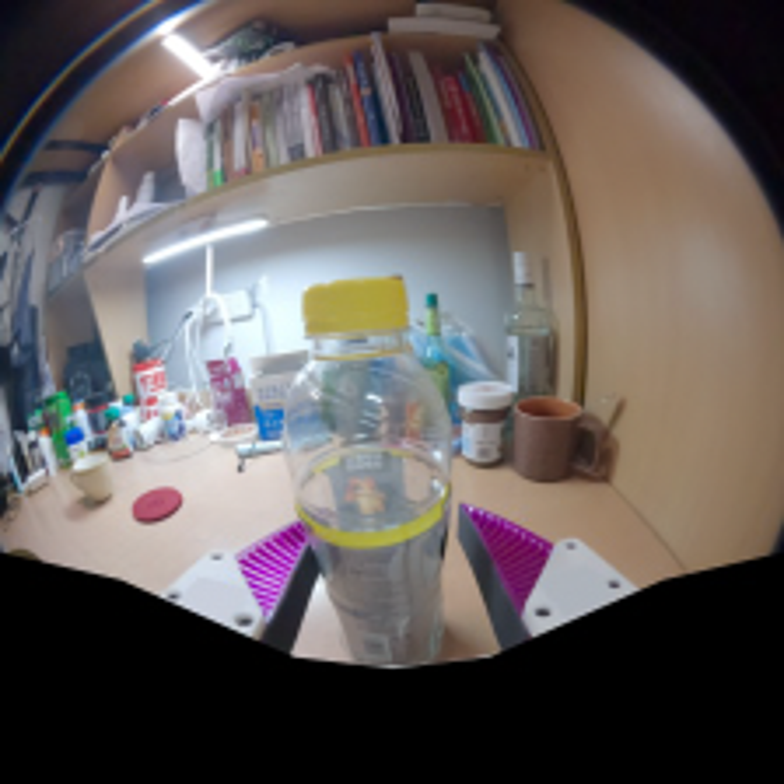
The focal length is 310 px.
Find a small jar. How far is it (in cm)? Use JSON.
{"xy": [484, 407], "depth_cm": 40.7}
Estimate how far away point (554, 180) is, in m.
0.34
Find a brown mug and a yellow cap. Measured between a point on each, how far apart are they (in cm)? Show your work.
Brown mug: at (554, 435), depth ≈ 35.0 cm
Yellow cap: at (362, 302), depth ≈ 9.9 cm
Difference in the image plane ≈ 23.3 cm
Depth difference = 35.0 − 9.9 = 25.1 cm
Total distance = √(difference in the image plane² + depth difference²) = √(23.3² + 25.1²) = 34.2 cm
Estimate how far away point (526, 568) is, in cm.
8.3
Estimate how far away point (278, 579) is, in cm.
8.4
